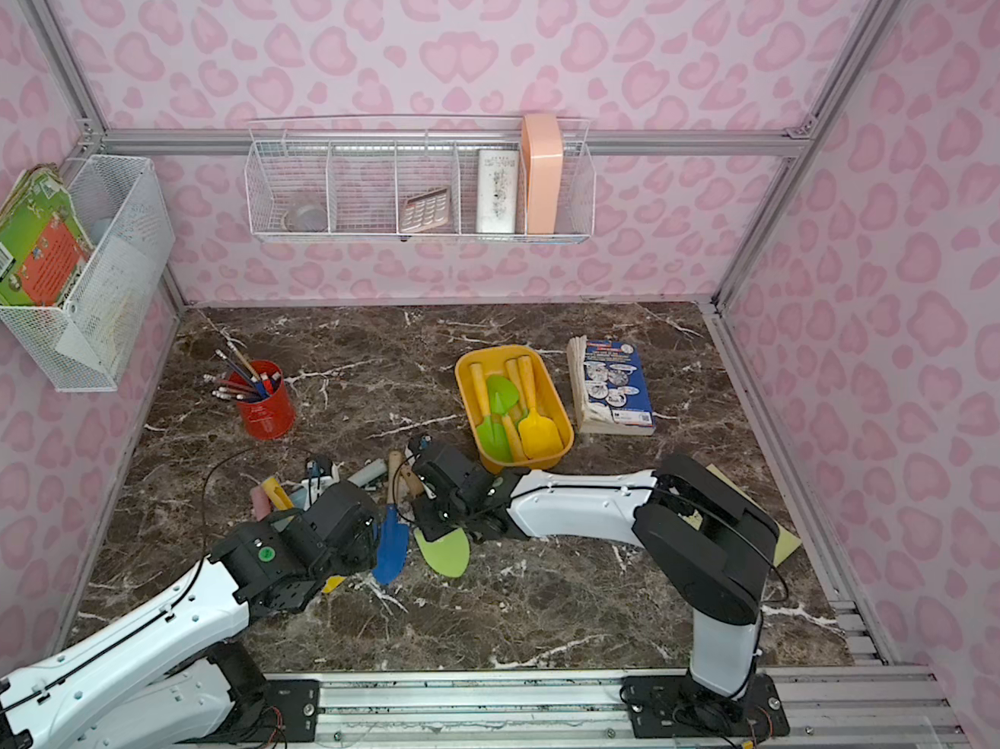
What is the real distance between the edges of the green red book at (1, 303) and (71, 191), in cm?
18.4
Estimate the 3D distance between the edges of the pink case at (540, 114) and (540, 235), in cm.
18.2
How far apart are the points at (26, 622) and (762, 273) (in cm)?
141.4
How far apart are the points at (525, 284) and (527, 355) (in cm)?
24.7
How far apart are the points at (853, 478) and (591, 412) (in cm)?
42.1
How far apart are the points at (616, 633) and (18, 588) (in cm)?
84.6
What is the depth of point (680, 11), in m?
0.844
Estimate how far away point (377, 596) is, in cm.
84.8
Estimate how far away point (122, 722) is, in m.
0.526
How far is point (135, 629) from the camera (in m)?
0.471
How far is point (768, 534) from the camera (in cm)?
50.9
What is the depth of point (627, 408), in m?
1.029
